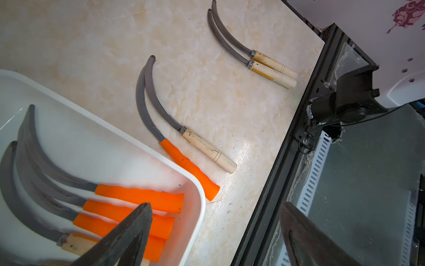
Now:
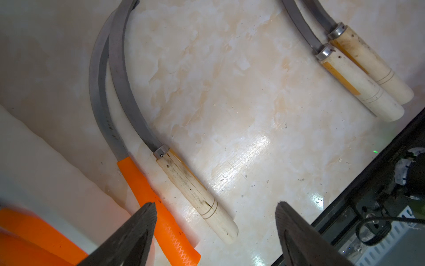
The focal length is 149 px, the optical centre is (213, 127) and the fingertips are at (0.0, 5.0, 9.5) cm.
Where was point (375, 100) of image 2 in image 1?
[281, 79]
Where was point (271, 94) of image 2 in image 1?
[232, 89]
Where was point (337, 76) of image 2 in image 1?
[260, 73]
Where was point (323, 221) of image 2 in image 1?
[282, 152]
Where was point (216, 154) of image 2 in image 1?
[212, 127]
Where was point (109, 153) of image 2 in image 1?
[154, 138]
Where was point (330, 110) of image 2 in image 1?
[264, 90]
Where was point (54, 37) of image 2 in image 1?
[115, 85]
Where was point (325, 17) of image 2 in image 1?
[245, 49]
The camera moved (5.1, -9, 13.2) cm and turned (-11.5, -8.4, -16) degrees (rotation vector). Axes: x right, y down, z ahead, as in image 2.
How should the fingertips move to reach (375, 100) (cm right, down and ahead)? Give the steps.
Match in image 1: (281, 79)
Lens distortion: small, but non-square pixels can throw off triangulation
Depth by eye ≈ 19.5 cm
Right of the camera ≈ 21.2 cm
Down from the camera ≈ -3.2 cm
Offset = (right, down, depth) - fingertips = (21.2, -3.2, 19.5) - (0.0, 5.0, 9.5) = (21.2, -8.2, 10.0) cm
Between the fingers? no
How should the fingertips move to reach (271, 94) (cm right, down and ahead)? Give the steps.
Match in image 1: (232, 89)
Lens distortion: small, but non-square pixels can throw off triangulation
Depth by eye ≈ 18.9 cm
Right of the camera ≈ 7.3 cm
Down from the camera ≈ -3.8 cm
Offset = (right, down, depth) - fingertips = (7.3, -3.8, 18.9) - (0.0, 5.0, 9.5) = (7.3, -8.8, 9.4) cm
Between the fingers? no
